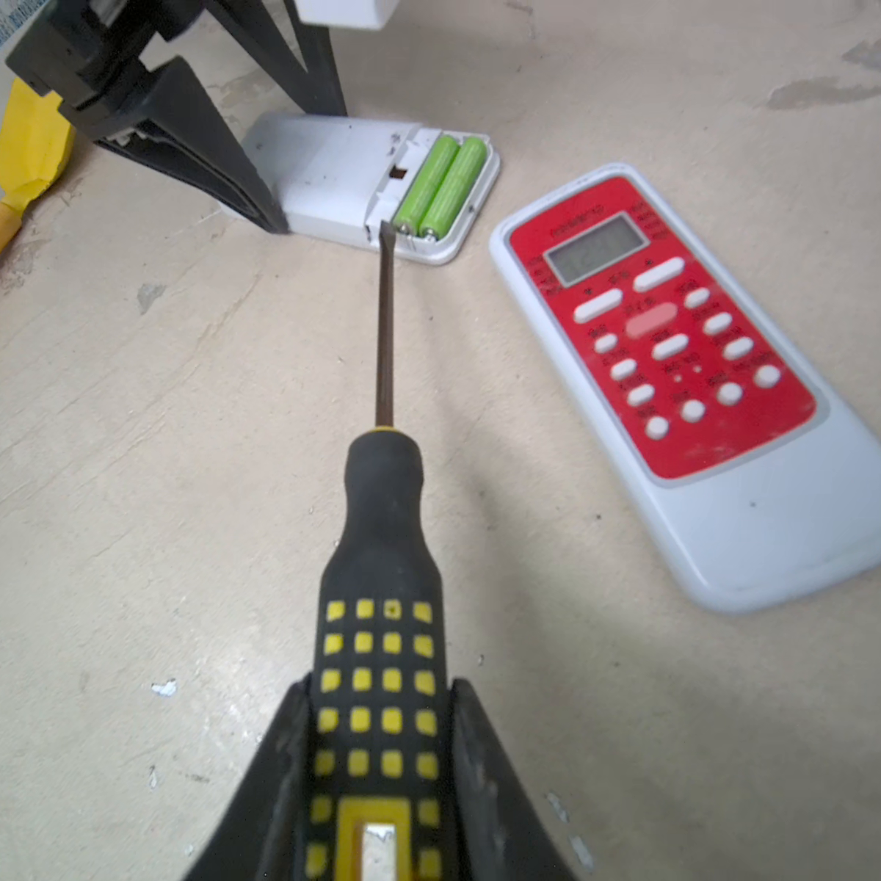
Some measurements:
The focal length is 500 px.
Prompt: How long is the face-up remote?
a: 6.3cm
b: 9.1cm
c: 13.1cm
Response: c: 13.1cm

